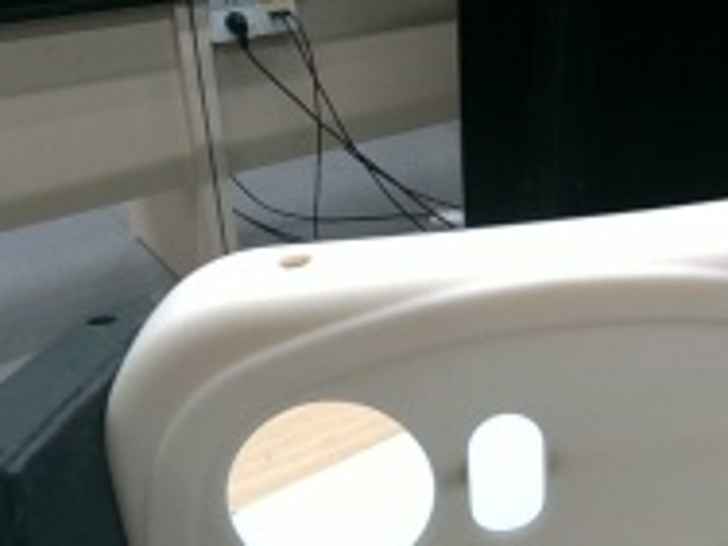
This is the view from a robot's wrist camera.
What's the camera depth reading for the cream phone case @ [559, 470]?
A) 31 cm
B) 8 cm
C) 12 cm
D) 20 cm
B
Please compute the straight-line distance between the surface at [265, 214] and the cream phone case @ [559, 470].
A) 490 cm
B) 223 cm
B
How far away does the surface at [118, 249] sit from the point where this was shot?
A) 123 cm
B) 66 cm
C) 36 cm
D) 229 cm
D
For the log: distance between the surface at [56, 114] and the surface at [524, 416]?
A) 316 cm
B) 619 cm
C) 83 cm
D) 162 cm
D
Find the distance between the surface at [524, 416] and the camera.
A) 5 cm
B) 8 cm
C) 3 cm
B
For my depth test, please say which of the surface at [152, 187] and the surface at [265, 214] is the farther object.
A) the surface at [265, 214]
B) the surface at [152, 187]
A
